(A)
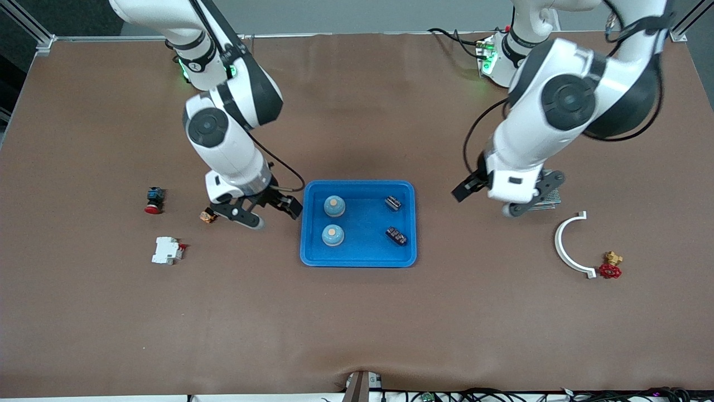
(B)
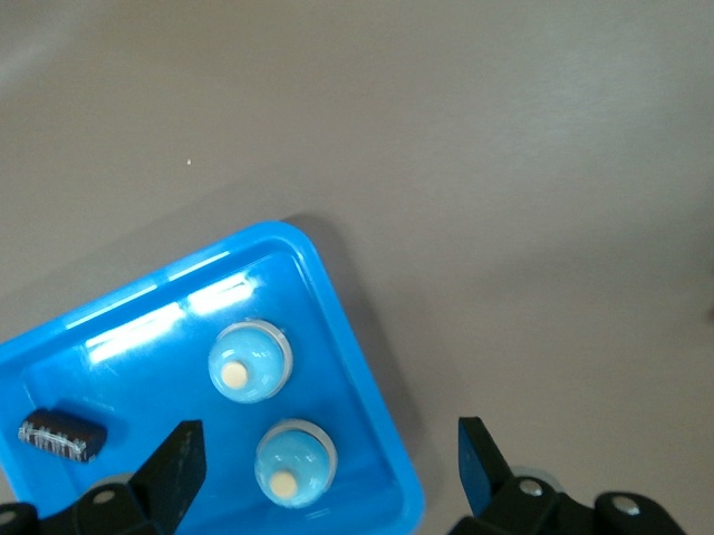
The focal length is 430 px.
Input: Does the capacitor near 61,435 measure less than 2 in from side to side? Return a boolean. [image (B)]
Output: true
